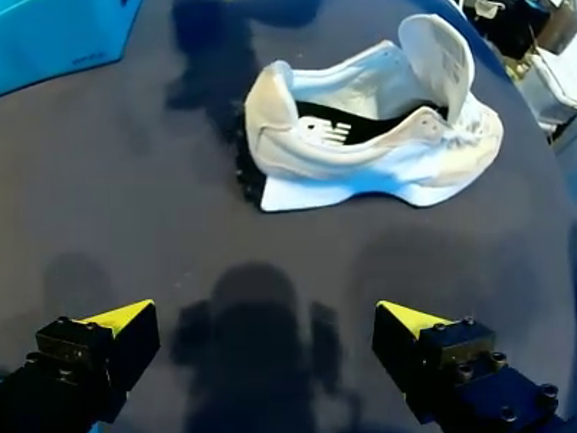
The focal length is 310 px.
### Under 60 centimetres from the camera, the shoe located at (373, 127)? Answer in JSON.
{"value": true}

### Distance of the spot at (382, 192) from the lens? [centimetres] Answer in JSON.
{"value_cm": 29.0}

### Q: distance between the spot at (173, 340) and the shoe located at (373, 127)? [centimetres] Answer in JSON.
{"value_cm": 25.8}

### Work out how far the spot at (392, 317) is from the spot at (382, 192). [centimetres] Answer in JSON.
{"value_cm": 20.7}

### In the actual world, the spot at (91, 285) is how far from the spot at (314, 40)? [centimetres] Answer in JSON.
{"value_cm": 39.7}

### What distance is there between the spot at (276, 189) and the spot at (235, 389)? [centimetres] Answer in JSON.
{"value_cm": 17.0}

### Looking at this photo, what's the depth of the spot at (276, 189)? [centimetres] Answer in JSON.
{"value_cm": 25.0}

### Looking at this photo, what's the depth of the spot at (173, 340)? [centimetres] Answer in JSON.
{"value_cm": 22.4}

